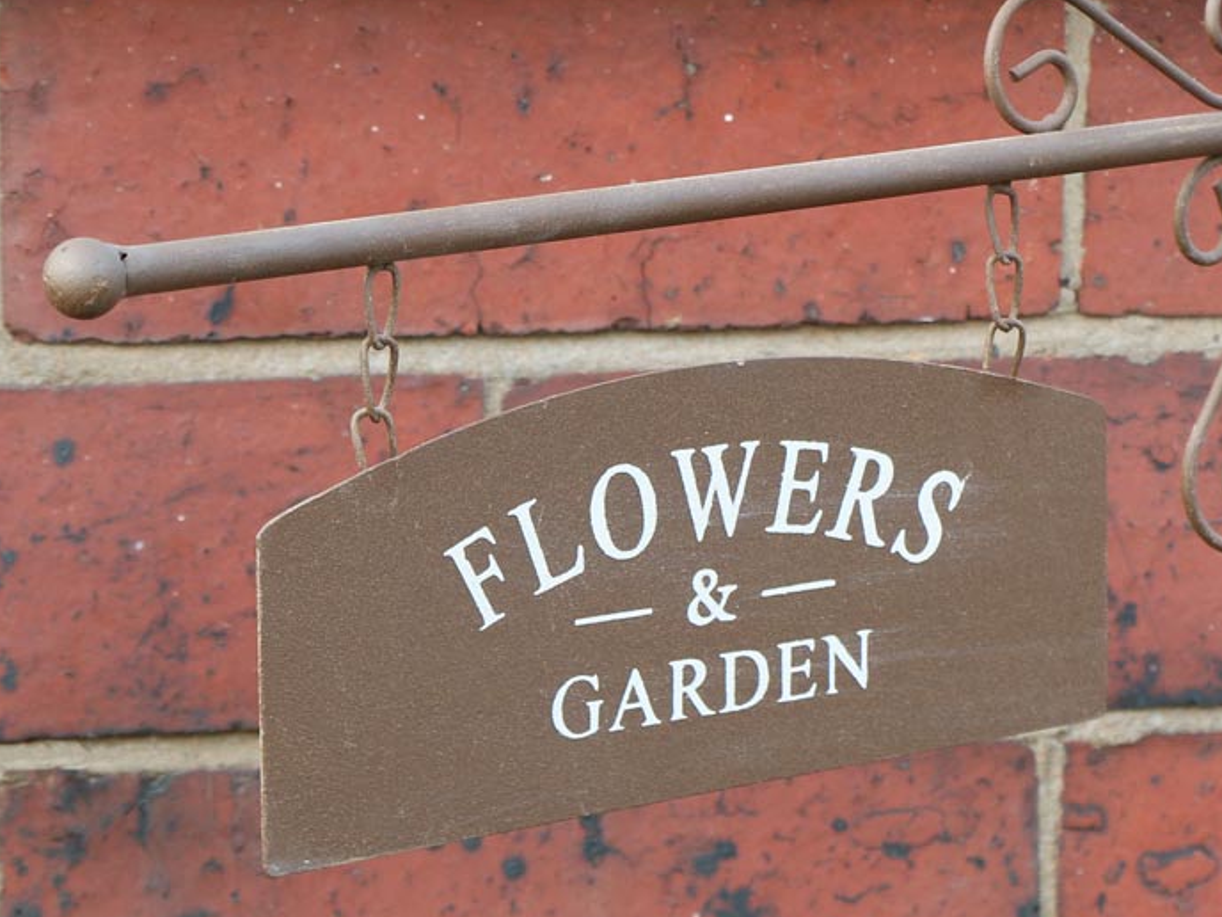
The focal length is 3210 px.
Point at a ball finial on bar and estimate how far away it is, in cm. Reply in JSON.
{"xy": [86, 278], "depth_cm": 52.9}
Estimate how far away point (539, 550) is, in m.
0.57
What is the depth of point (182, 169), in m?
0.68
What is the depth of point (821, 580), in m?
0.59
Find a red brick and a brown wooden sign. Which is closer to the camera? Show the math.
Red brick: at (499, 132), depth ≈ 68.8 cm
Brown wooden sign: at (677, 601), depth ≈ 57.7 cm
Depths: 57.7 < 68.8
Closer to the camera: brown wooden sign
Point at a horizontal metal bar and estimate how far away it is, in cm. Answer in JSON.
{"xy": [640, 201], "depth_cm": 56.4}
